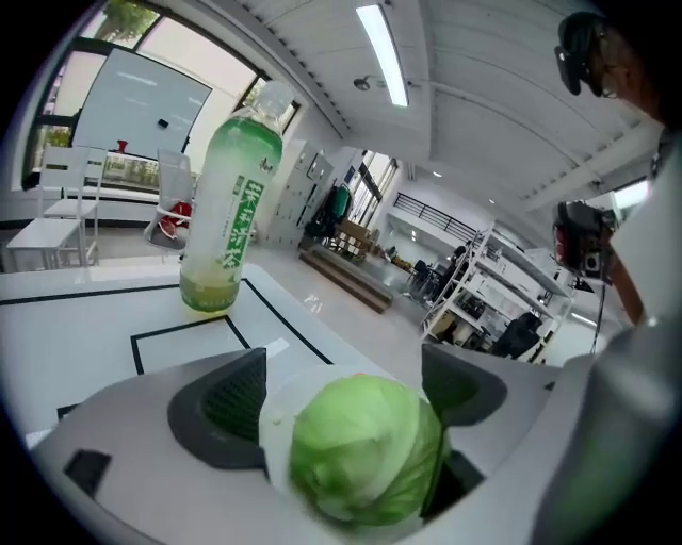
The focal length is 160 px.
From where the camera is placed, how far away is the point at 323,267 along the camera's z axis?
2748mm

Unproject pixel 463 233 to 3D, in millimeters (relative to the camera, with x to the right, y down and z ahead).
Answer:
(3500, -1140, 4038)

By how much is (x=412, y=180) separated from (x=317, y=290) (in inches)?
180.59

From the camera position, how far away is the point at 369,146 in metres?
2.83

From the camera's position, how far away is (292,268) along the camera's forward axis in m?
2.36

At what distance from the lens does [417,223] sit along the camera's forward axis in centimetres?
445.5

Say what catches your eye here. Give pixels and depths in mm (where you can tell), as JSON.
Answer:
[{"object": "green cabbage", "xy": [367, 448]}, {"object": "white dish", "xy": [274, 416]}, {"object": "green drink bottle", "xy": [230, 212], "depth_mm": 112}]

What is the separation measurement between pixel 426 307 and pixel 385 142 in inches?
146.20

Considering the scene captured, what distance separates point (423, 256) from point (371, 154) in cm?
360.7

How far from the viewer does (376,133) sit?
2.55m

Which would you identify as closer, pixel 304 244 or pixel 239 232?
pixel 239 232

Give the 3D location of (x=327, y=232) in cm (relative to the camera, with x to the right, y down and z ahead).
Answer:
(-38.4, -94.6, 374.4)

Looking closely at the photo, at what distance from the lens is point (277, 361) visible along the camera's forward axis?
154 millimetres

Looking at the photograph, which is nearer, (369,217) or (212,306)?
(212,306)

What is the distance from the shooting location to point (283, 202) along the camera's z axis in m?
2.37

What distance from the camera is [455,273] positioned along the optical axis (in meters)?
2.35

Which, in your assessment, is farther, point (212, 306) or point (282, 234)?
point (282, 234)

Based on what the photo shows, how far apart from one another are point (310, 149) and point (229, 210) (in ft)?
9.18
